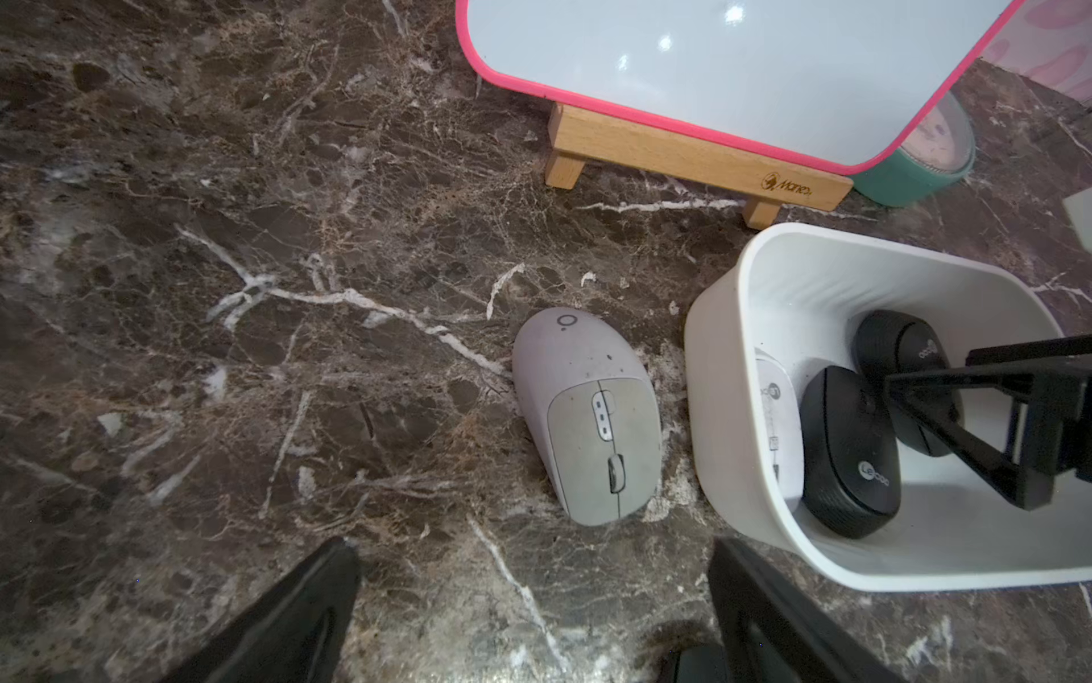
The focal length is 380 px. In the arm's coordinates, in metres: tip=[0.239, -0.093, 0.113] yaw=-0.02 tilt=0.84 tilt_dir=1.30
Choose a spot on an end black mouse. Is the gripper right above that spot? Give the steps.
End black mouse: at (904, 360)
Spot straight below the gripper: (479, 520)
Offset right in the picture ≈ 0.265 m
Offset up in the picture ≈ 0.085 m
Picture right, in the arm's axes = (cos(yaw), sin(yaw)) = (cos(-0.02), sin(-0.02)) = (1.000, -0.020)
Picture up, in the arm's axes = (-sin(yaw), cos(yaw)) = (0.020, 1.000)
Move = offset right × picture right + offset up × picture up = 0.265 × (1.000, -0.020) + 0.085 × (0.020, 1.000) = (0.267, 0.080) m
Target = tip + move = (0.239, -0.093) + (0.267, 0.080) = (0.506, -0.013) m
Distance to move = √(0.267² + 0.080²) = 0.279 m
Lined up (within 0.02 m)? 0.279 ≥ 0.02, so no
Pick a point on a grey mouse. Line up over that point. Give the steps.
Grey mouse: at (587, 414)
Spot straight below the gripper: (479, 520)
Offset right in the picture ≈ 0.043 m
Offset up in the picture ≈ 0.045 m
Picture right, in the arm's axes = (cos(yaw), sin(yaw)) = (cos(-0.02), sin(-0.02)) = (1.000, -0.020)
Picture up, in the arm's axes = (-sin(yaw), cos(yaw)) = (0.020, 1.000)
Move = offset right × picture right + offset up × picture up = 0.043 × (1.000, -0.020) + 0.045 × (0.020, 1.000) = (0.044, 0.044) m
Target = tip + move = (0.239, -0.093) + (0.044, 0.044) = (0.283, -0.049) m
Distance to move = √(0.044² + 0.044²) = 0.062 m
Lined up to begin with (within 0.02 m)? 0.062 ≥ 0.02, so no
